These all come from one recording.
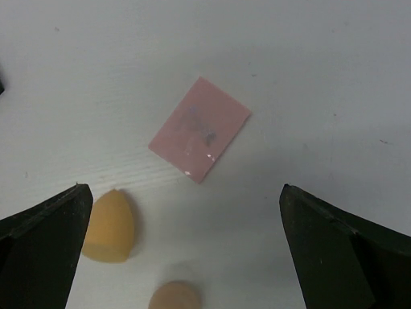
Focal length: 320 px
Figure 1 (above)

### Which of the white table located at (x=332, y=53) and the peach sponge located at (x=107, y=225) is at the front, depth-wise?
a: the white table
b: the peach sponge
b

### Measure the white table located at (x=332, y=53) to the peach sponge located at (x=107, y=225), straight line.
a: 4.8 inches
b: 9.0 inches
b

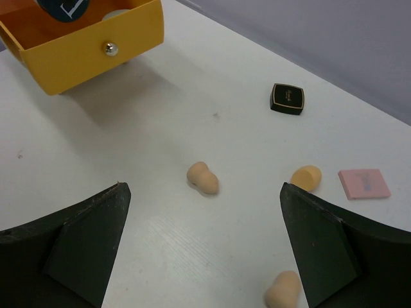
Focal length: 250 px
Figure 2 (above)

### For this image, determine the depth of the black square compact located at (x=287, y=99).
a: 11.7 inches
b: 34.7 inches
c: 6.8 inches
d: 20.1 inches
d

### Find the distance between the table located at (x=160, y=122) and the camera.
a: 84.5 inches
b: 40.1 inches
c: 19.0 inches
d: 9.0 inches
c

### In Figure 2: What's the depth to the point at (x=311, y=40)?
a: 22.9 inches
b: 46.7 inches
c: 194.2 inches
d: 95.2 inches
a

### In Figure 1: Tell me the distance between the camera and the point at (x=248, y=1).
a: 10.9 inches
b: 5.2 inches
a

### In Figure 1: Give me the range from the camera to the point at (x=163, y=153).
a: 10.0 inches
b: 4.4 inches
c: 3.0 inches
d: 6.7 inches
a

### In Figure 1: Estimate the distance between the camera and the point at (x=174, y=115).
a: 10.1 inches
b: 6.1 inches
a

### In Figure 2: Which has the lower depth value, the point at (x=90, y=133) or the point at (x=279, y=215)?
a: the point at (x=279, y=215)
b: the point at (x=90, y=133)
a

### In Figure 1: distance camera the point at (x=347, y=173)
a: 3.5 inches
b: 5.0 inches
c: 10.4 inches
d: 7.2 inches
c

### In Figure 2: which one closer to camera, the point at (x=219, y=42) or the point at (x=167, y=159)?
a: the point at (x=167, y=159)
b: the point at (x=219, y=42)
a

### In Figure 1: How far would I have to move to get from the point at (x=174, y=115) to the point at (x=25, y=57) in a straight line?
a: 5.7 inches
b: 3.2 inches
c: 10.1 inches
a

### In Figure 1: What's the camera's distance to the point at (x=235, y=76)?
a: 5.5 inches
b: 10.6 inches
b

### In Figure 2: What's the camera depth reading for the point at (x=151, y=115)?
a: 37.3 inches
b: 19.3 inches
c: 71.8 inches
b

